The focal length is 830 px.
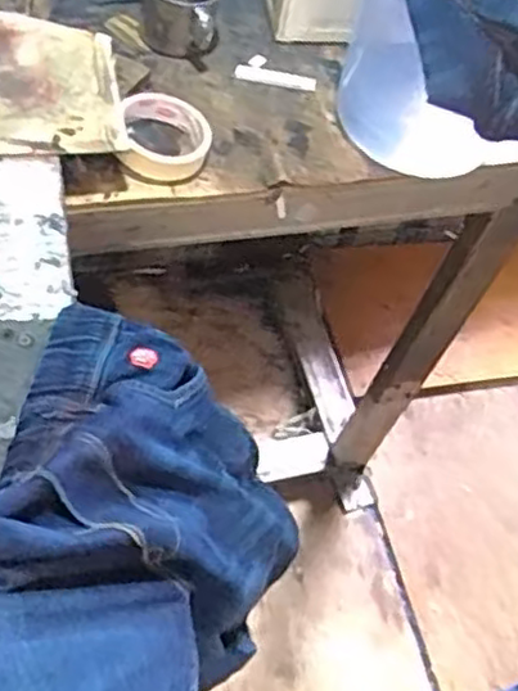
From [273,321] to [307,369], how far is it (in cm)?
12.4

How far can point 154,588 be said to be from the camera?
50.3 centimetres

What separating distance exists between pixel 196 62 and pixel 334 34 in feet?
0.521

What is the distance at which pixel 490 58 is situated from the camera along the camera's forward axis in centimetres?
61.3

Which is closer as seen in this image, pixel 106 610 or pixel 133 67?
pixel 106 610

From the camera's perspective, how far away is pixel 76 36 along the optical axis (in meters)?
0.757

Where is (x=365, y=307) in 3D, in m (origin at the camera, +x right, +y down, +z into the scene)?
(0.233, -0.086, 1.809)

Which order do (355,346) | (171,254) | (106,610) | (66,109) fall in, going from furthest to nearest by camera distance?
(355,346) → (171,254) → (66,109) → (106,610)

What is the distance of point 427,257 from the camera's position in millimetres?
1753

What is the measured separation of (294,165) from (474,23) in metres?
0.234

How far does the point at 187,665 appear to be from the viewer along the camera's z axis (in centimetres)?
49.8

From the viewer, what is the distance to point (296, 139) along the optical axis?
82.6 centimetres

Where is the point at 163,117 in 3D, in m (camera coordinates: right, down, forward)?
(-0.092, -0.222, 0.783)

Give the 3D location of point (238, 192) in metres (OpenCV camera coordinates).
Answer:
(-0.020, -0.146, 0.770)

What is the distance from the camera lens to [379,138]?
839mm

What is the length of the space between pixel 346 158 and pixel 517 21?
0.808 feet

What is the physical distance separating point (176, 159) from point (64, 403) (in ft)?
0.985

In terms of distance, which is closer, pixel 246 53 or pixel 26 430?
pixel 26 430

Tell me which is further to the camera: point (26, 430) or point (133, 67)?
point (133, 67)

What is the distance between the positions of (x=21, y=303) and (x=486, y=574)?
1.215 meters

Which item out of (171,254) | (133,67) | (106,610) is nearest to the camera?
(106,610)

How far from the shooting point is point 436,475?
162.4 centimetres

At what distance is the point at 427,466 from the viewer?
1622 mm
